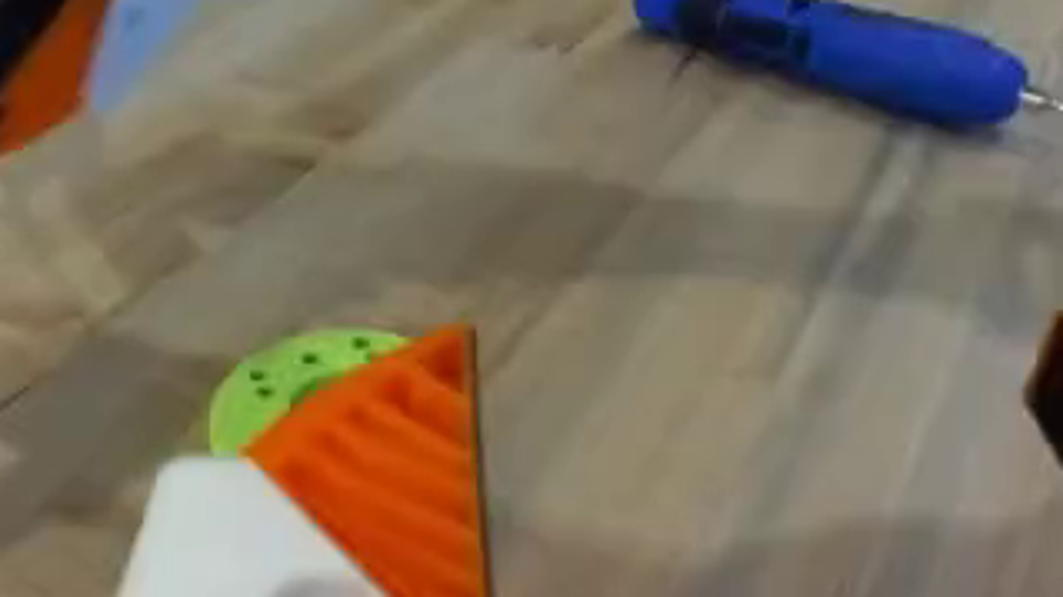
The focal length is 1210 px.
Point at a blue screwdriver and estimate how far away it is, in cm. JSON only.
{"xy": [924, 68], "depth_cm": 58.9}
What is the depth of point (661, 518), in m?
0.391
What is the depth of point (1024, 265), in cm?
51.7
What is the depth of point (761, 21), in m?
0.631
